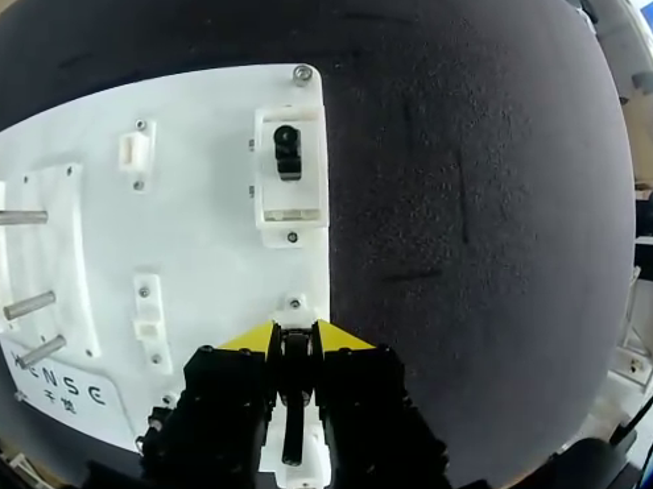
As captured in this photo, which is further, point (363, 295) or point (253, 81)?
point (363, 295)

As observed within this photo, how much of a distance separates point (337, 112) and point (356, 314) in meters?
0.108

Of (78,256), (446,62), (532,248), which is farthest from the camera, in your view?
(532,248)

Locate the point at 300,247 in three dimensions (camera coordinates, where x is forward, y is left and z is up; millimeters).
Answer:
(130, 12, -1)

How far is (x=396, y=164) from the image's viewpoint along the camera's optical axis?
0.142 metres

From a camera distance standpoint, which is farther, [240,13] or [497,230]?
[497,230]

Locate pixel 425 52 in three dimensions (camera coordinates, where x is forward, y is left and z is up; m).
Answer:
(0.138, -0.065, 0.120)

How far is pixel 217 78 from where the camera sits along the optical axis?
117 mm

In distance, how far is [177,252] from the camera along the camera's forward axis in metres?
0.123

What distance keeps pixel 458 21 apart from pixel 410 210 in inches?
6.00

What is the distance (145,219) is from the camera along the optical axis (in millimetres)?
119

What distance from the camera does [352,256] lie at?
0.144 metres

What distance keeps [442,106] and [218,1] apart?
6.17 inches

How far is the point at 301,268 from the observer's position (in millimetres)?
132

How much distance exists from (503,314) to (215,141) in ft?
0.685

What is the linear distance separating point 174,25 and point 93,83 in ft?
0.218

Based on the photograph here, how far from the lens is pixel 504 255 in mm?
159

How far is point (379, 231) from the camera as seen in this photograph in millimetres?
144

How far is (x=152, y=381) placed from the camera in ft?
0.418

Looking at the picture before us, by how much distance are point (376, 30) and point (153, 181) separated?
0.156 meters

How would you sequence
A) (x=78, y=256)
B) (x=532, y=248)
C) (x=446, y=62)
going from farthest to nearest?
(x=532, y=248) > (x=446, y=62) > (x=78, y=256)

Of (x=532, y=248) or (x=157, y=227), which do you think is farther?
(x=532, y=248)

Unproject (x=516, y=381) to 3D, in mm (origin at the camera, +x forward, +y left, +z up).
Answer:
(178, -164, -121)
